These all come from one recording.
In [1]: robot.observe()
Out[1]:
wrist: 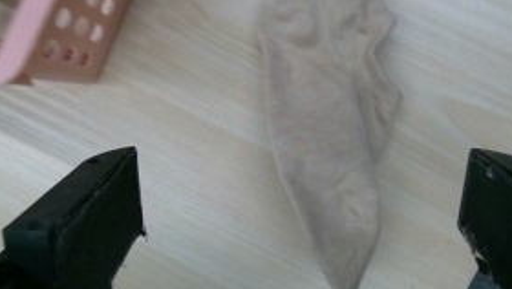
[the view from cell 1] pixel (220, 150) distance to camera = 0.22 metres
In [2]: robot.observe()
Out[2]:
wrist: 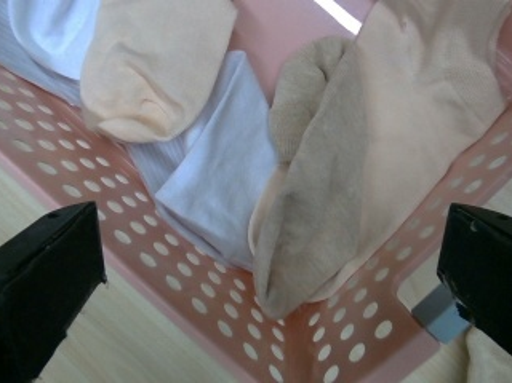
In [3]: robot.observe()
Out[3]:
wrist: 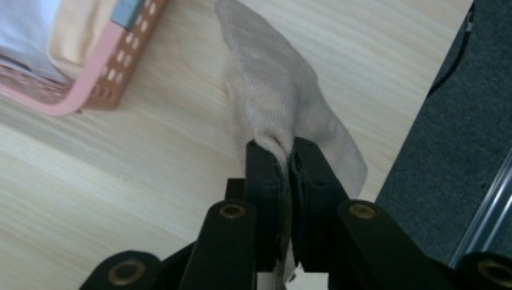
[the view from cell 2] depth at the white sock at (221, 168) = 0.19 metres
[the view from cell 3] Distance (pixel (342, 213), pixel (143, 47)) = 0.24 metres
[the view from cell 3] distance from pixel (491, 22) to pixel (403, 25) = 0.95 metres
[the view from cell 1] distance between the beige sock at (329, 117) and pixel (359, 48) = 0.04 metres
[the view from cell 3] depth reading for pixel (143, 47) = 0.26 metres
